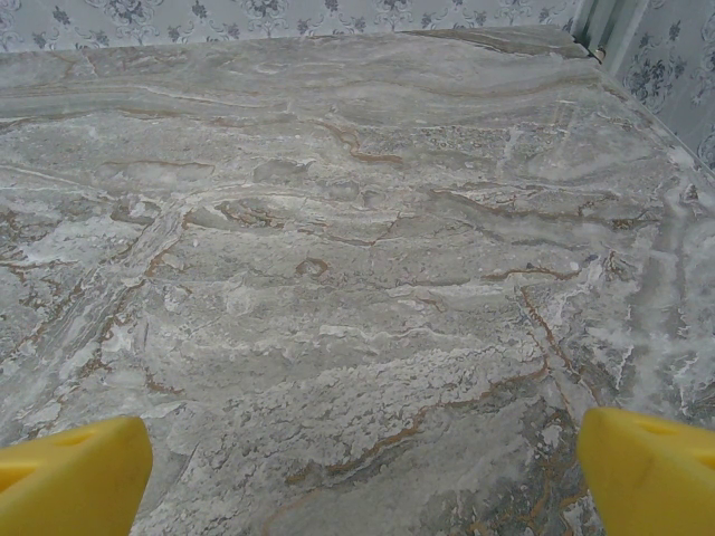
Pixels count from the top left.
> the depth at the surface at (634, 191) (centimeters)? Just the number.
24.1
> how far away is the surface at (332, 153) from the camera in this shot
Answer in centimeters. Just the number.
26.4
> At what distance from the camera does the surface at (677, 168) appear (centimeters)? Just the number.
25.5
> i need the depth for the surface at (684, 128)
Answer in centimeters. Just the number.
35.1
